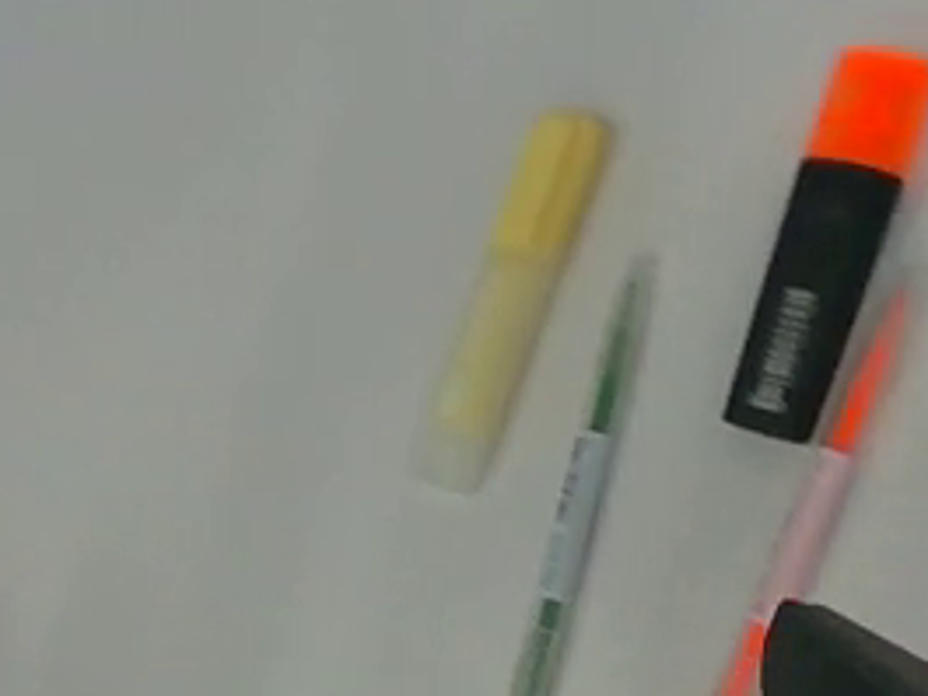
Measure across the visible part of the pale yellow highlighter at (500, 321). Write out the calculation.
Actual size ~ 11.7 cm
Opposite edges: (439, 482), (582, 110)
Apparent size = sqrt((582 - 439)**2 + (482 - 110)**2) = 399 px
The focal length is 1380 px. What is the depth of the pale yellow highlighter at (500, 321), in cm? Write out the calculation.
Depth = focal length * actual size / apparent size = 1380 * 11.7 / 399 = 40.5 cm
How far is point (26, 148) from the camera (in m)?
0.537
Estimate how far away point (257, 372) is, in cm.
45.6
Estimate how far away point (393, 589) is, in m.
0.413
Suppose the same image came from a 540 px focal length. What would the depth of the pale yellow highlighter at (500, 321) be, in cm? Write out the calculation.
Depth = focal length * actual size / apparent size = 540 * 11.7 / 399 = 15.8 cm
